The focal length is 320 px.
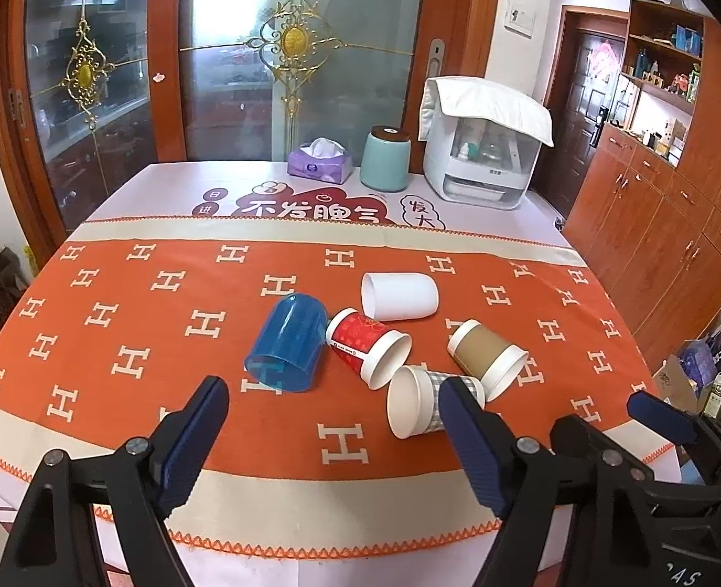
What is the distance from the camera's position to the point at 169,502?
6.2 centimetres

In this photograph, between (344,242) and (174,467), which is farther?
(344,242)

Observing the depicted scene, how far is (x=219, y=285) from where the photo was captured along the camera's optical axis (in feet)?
1.479

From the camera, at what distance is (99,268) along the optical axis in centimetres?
43.2

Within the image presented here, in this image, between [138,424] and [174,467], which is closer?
[174,467]

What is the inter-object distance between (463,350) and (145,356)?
1.322ft

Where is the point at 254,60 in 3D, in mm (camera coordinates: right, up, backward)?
(-263, 607, -642)

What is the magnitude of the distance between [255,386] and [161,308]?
193mm

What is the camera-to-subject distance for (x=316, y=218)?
621 mm

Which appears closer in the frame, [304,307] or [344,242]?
[304,307]

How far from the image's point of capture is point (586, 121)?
236.1 centimetres

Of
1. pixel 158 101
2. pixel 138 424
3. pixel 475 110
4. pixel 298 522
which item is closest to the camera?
pixel 298 522

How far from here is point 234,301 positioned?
17.14 inches

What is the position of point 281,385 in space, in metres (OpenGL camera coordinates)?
(-0.090, -0.106, -0.354)

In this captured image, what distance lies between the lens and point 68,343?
0.317m

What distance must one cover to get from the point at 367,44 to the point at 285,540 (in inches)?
38.24

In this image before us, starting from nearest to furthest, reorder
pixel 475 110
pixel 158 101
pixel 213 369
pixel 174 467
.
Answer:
pixel 174 467 → pixel 213 369 → pixel 475 110 → pixel 158 101

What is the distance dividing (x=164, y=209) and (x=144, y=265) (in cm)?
19.5

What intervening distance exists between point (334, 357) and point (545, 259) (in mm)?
540

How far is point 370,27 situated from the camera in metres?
0.617

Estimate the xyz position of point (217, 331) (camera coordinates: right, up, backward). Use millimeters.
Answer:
(-187, -50, -392)

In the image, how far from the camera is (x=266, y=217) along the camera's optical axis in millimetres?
603

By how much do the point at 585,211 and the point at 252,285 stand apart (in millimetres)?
2581
